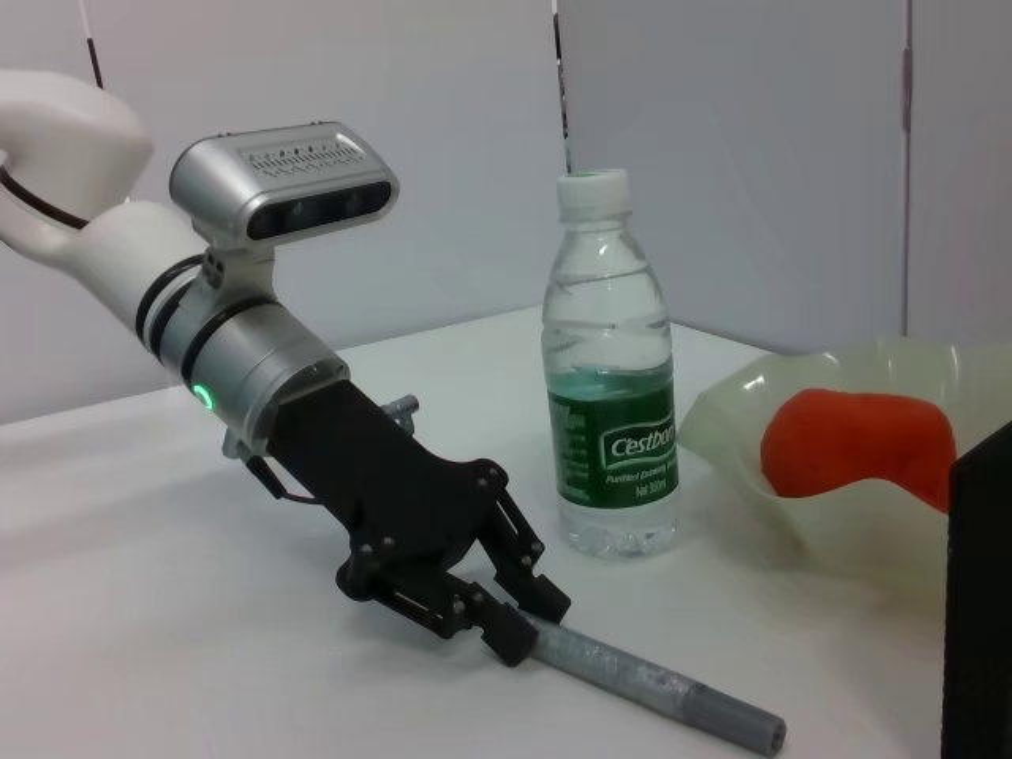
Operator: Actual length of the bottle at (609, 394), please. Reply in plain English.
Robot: The actual length of the bottle at (609, 394) is close to 176 millimeters.
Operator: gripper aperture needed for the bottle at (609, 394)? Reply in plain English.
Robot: Width-wise, the bottle at (609, 394) comes in at 59 millimeters.
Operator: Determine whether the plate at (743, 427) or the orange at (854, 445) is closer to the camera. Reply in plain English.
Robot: Depth-wise, of the plate at (743, 427) and the orange at (854, 445), the nearer is the orange.
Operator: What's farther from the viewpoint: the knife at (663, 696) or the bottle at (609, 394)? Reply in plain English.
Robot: Ranking the knife at (663, 696) and the bottle at (609, 394) by depth, the farther comes out as the bottle.
